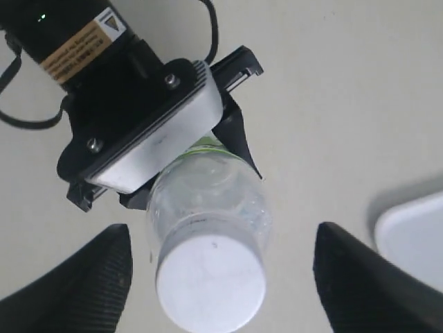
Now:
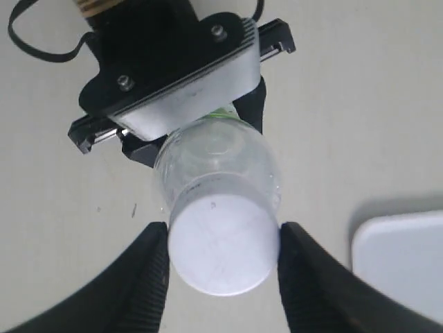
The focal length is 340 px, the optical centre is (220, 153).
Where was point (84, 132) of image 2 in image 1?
[80, 192]
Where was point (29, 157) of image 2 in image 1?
[37, 224]
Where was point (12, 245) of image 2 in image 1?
hidden
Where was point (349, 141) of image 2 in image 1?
[346, 135]
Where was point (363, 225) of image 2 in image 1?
[381, 216]
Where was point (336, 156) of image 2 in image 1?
[336, 153]
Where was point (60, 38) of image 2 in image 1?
[44, 104]
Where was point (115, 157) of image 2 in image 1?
[118, 205]
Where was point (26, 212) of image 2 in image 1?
hidden
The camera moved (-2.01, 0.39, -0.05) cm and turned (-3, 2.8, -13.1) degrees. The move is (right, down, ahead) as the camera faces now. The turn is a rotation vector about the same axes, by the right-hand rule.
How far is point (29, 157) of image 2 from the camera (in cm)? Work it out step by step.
In image 1: (37, 224)
Lens distortion: small
Corrected for the turn = (37, 224) rotated by (3, -2.8, 13.1) degrees = (7, 162)
Parallax in x = 7 - 29 = -22 px
Pixels from centre = 7 - 220 = -213 px
Depth = (focal length * move right - pixels from centre * move ahead) / parallax = (340 * (-2.01) - (-213) * (-0.05)) / (-22) = (-683.4 - 10.65) / (-22) = -694.05 / (-22) = 31.5 cm
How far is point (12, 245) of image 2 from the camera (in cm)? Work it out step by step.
In image 1: hidden, so can't triangulate
Estimated depth: about 30.9 cm
